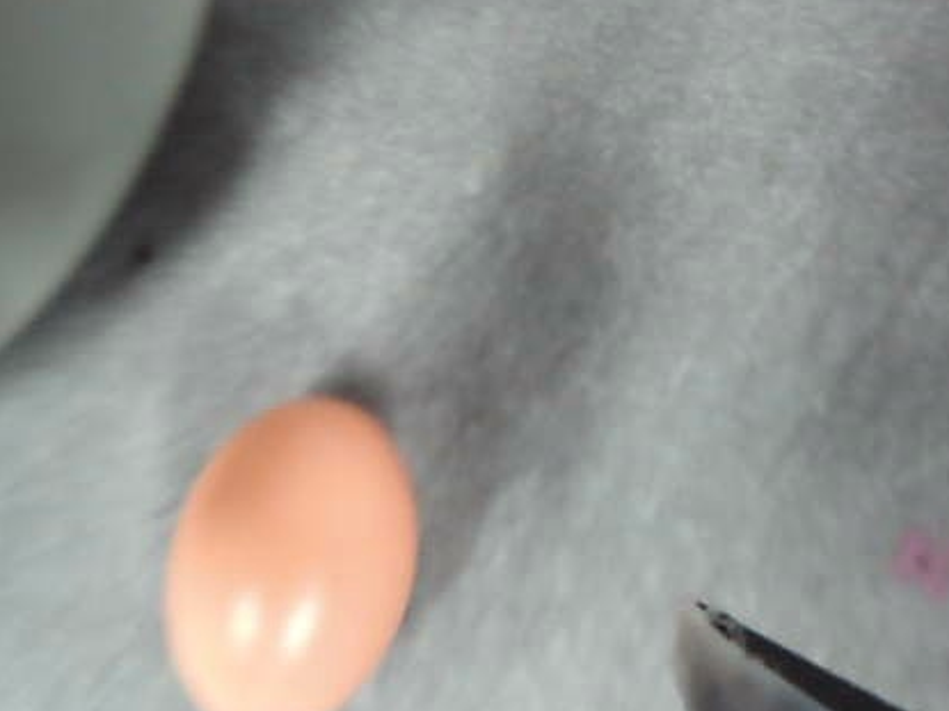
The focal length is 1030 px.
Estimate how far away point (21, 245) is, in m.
0.17
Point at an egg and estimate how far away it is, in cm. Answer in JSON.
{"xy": [291, 563], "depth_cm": 16.9}
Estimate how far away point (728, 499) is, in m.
0.19
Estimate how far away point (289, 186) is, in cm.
20.9
